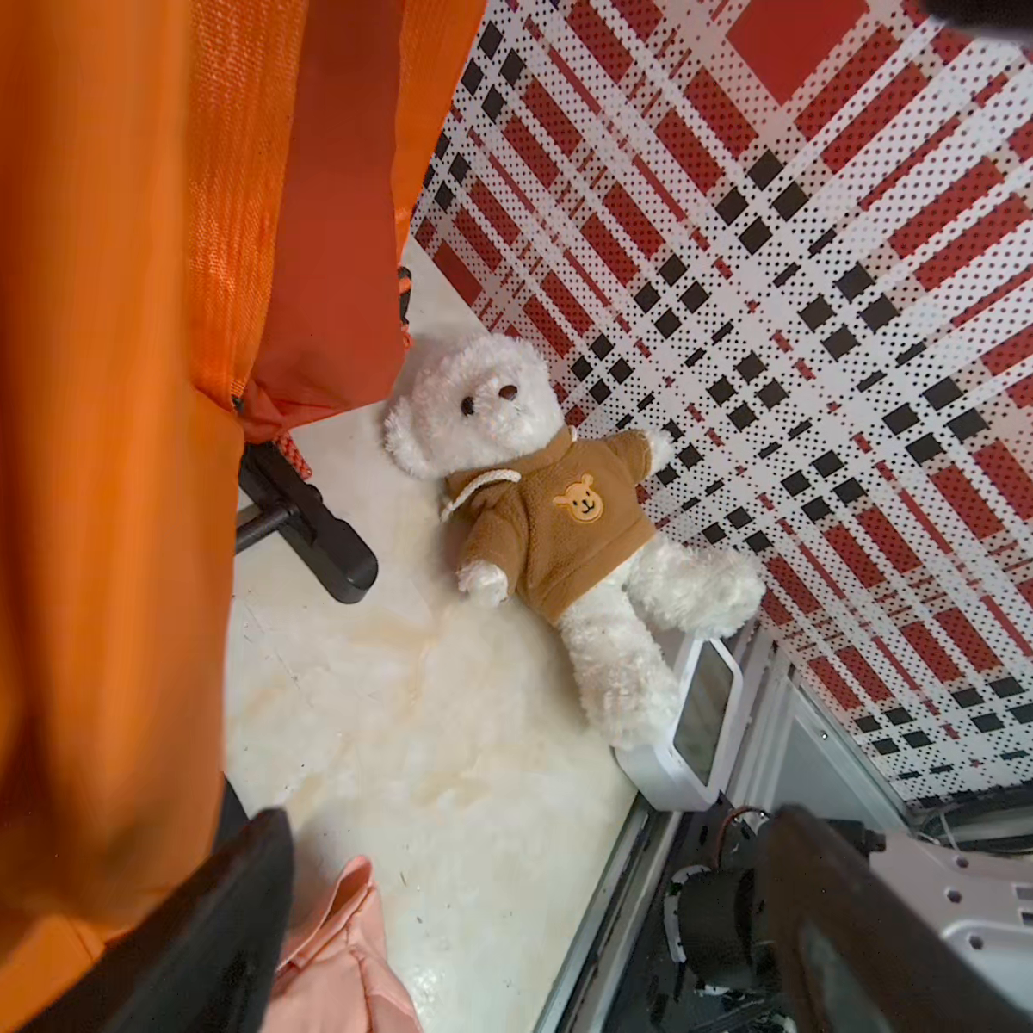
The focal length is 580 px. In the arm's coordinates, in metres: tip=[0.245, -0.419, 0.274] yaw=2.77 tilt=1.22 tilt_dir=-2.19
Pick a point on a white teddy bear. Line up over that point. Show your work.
White teddy bear: pixel (568, 547)
Spot straight below the gripper: (219, 946)
Error right in the image ≈ 0.153 m
Error up in the image ≈ 0.221 m
Image right, in the arm's axes = (cos(yaw), sin(yaw)) = (cos(2.77), sin(2.77)) = (-0.932, 0.363)
Image up, in the arm's axes = (-sin(yaw), cos(yaw)) = (-0.363, -0.932)
Move = error right × image right + error up × image up = 0.153 × (-0.932, 0.363) + 0.221 × (-0.363, -0.932) = (-0.223, -0.150) m
Target = tip + move = (0.245, -0.419) + (-0.223, -0.150) = (0.022, -0.569) m
Distance to move = √((-0.223)² + (-0.150)²) = 0.269 m
Lined up to begin with (within 0.02 m)? 0.269 ≥ 0.02, so no
